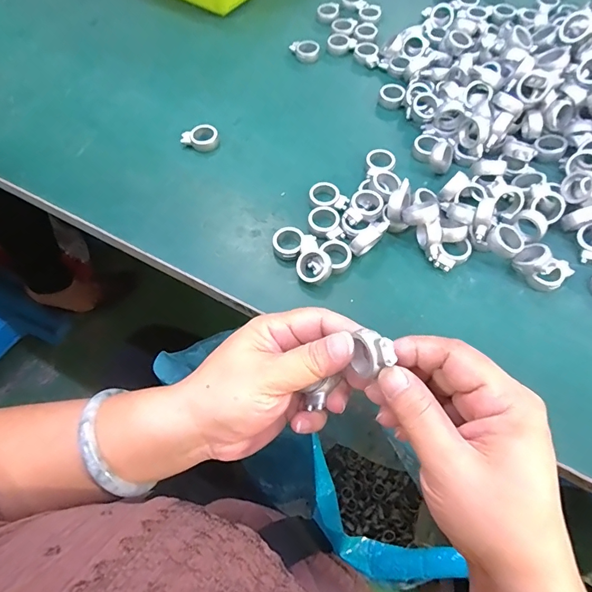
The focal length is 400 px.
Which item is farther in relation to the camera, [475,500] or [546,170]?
[546,170]

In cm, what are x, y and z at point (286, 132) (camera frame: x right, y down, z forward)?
(-0.9, -16.1, 39.1)

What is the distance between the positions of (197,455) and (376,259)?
7.54 inches

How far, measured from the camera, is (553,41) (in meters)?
0.369

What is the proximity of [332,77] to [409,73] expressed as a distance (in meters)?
0.079

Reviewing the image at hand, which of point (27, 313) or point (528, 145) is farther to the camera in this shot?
point (27, 313)

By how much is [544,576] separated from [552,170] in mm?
331

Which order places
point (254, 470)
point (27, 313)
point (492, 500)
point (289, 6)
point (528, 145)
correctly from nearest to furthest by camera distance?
point (492, 500)
point (528, 145)
point (289, 6)
point (254, 470)
point (27, 313)

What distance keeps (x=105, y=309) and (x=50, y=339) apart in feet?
0.502

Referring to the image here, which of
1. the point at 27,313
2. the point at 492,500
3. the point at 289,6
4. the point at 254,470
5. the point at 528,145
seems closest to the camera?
the point at 492,500

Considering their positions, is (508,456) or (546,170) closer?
(508,456)

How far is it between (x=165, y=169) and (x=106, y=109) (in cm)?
11.1

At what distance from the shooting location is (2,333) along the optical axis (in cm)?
89.5

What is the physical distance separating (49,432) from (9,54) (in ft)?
1.405

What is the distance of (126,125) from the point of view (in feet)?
1.278

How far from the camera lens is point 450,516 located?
17.3cm

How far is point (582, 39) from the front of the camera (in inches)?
14.03

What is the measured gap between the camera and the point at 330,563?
31.4 cm

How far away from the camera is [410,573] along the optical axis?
0.301 metres

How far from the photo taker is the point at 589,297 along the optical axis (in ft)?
0.971

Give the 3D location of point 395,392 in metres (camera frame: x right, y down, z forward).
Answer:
(0.050, 0.049, 0.201)

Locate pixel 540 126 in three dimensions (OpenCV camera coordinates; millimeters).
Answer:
(218, -151, 355)

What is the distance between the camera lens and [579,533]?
0.817 meters
